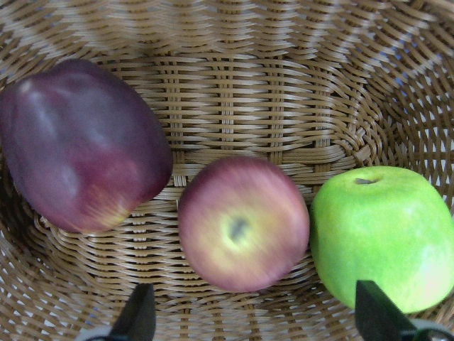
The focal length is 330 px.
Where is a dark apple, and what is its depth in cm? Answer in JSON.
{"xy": [81, 145], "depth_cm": 14.6}
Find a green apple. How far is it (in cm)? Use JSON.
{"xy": [383, 234], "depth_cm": 16.6}
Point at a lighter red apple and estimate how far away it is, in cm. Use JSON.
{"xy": [242, 224], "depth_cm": 16.3}
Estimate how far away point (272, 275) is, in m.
0.173
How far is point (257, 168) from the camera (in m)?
0.173
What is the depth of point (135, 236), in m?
0.225
